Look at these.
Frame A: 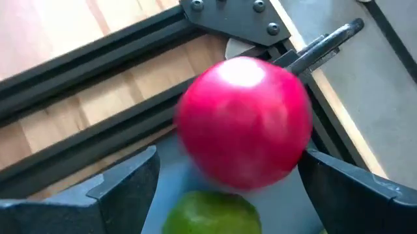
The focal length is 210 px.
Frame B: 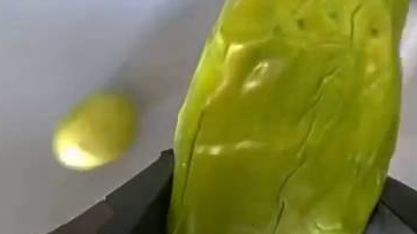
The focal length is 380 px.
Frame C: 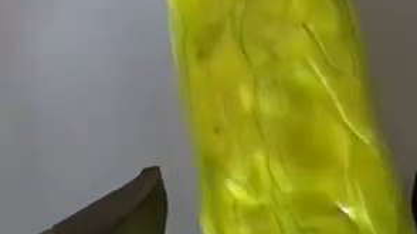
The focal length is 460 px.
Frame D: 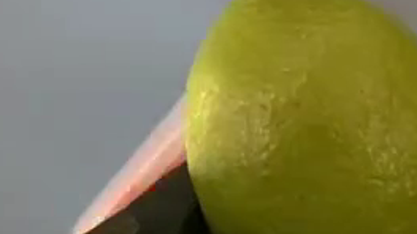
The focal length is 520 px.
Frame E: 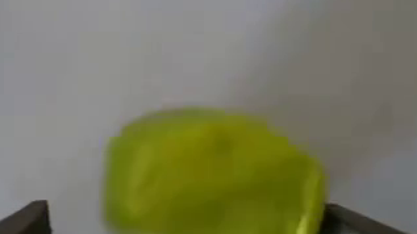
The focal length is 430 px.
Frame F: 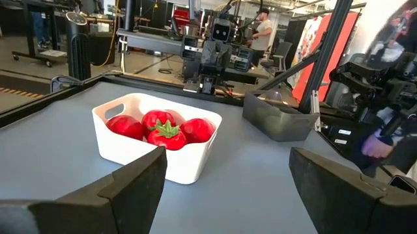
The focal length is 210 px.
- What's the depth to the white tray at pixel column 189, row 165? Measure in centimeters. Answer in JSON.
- {"answer_cm": 31}
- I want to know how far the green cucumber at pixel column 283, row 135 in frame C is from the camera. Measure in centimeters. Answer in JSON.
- {"answer_cm": 9}
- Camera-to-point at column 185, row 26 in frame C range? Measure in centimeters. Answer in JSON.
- {"answer_cm": 10}
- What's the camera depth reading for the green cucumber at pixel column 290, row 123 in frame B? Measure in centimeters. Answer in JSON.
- {"answer_cm": 7}
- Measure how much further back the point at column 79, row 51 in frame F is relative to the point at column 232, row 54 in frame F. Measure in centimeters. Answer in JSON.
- {"answer_cm": 86}
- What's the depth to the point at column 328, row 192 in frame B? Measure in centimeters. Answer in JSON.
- {"answer_cm": 7}
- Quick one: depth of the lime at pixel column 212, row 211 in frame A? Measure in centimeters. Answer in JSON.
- {"answer_cm": 10}
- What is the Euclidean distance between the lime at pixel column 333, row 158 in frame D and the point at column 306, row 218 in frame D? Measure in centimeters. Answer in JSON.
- {"answer_cm": 1}
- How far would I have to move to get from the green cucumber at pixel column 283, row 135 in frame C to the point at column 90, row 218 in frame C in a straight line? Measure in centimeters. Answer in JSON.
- {"answer_cm": 4}
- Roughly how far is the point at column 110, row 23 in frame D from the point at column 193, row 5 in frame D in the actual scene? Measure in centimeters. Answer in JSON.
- {"answer_cm": 5}
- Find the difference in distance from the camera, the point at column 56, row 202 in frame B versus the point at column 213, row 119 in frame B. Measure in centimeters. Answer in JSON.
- {"answer_cm": 22}
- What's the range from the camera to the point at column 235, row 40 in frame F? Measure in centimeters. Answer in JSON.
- {"answer_cm": 58}
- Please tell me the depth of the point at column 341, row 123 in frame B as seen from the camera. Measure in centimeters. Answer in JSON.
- {"answer_cm": 7}
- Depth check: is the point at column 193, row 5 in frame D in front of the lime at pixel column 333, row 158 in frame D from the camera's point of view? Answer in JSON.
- {"answer": false}
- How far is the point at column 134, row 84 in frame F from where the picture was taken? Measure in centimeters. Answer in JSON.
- {"answer_cm": 74}
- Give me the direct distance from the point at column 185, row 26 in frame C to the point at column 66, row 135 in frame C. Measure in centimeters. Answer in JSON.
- {"answer_cm": 5}
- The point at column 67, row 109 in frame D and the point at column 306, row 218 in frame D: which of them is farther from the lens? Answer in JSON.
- {"answer": "point at column 67, row 109 in frame D"}
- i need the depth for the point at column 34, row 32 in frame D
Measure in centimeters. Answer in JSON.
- {"answer_cm": 30}
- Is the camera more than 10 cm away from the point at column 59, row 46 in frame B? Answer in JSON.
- {"answer": true}
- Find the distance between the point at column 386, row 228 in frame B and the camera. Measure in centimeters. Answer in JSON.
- {"answer_cm": 7}
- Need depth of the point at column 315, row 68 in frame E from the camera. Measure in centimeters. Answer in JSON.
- {"answer_cm": 13}
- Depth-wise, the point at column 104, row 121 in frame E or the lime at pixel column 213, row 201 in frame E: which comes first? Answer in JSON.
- {"answer": "lime at pixel column 213, row 201 in frame E"}
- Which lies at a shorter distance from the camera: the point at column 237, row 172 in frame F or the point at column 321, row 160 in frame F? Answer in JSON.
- {"answer": "point at column 321, row 160 in frame F"}
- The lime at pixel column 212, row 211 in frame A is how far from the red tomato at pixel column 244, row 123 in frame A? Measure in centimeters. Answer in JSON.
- {"answer_cm": 5}
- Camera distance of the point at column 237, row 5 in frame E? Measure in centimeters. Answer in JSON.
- {"answer_cm": 14}
